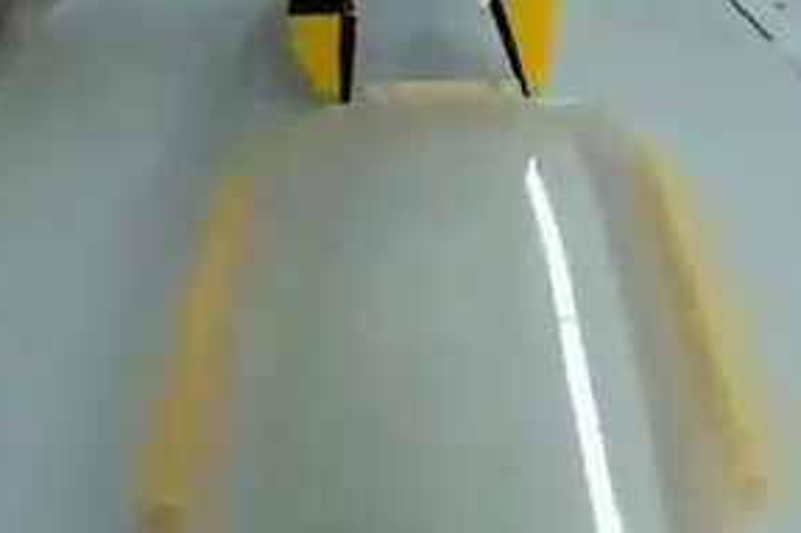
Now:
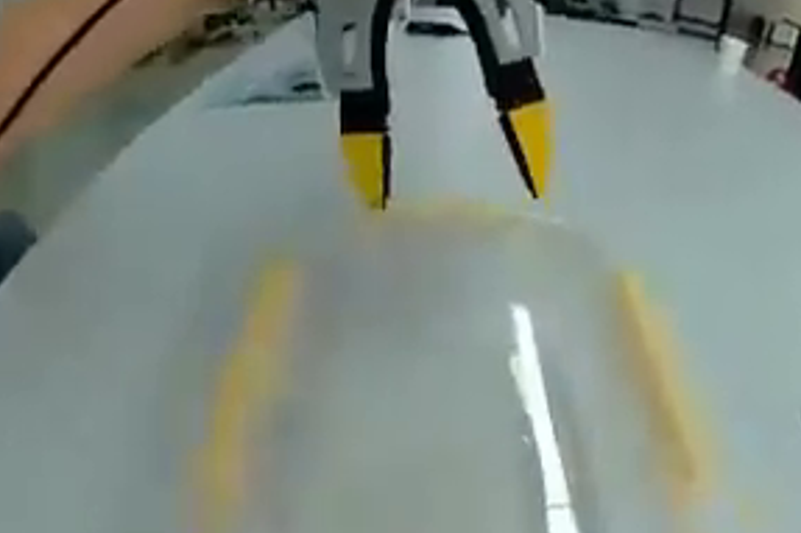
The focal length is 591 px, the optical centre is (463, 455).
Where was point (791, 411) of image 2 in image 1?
out of view
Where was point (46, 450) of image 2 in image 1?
[129, 19]
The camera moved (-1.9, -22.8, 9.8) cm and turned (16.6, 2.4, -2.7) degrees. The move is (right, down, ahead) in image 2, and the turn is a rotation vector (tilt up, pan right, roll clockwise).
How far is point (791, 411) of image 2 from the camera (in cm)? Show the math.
Match in image 1: out of view, so can't triangulate
Depth ~ 30.8 cm
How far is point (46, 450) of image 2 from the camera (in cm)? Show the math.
Match in image 1: (129, 19)
Lens distortion: too large to triangulate
Depth ~ 25.5 cm
